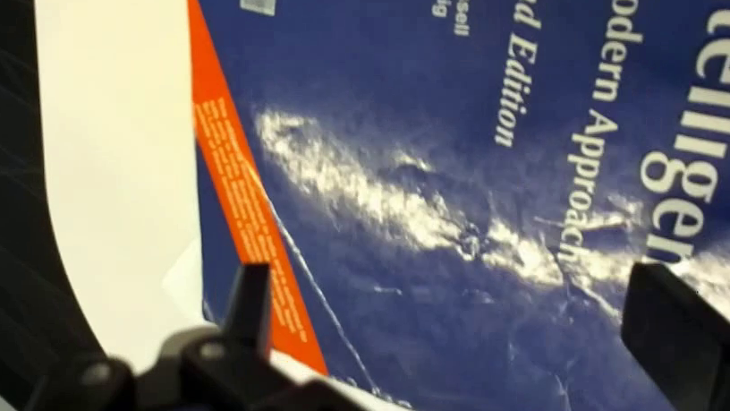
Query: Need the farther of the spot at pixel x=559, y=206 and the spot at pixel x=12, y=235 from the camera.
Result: The spot at pixel x=12, y=235
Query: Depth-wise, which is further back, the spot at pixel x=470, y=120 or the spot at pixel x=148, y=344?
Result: The spot at pixel x=148, y=344
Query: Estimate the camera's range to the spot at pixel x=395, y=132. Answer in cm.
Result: About 20.5 centimeters
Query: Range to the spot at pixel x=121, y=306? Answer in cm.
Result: About 38.1 centimeters
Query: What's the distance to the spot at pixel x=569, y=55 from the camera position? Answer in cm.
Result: About 17.2 centimeters
